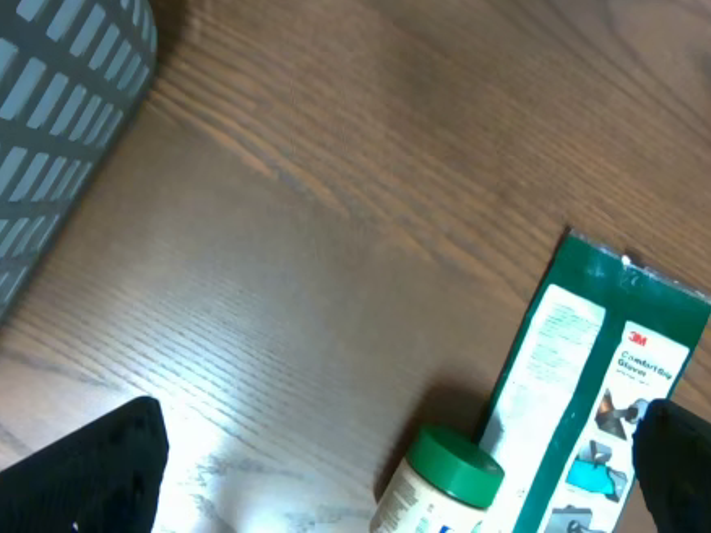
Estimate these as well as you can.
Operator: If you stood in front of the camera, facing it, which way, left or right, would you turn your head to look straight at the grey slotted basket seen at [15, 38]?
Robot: right
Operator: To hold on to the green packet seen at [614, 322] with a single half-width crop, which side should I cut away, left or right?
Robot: left
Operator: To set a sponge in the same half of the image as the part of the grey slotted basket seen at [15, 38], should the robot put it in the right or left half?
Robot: left
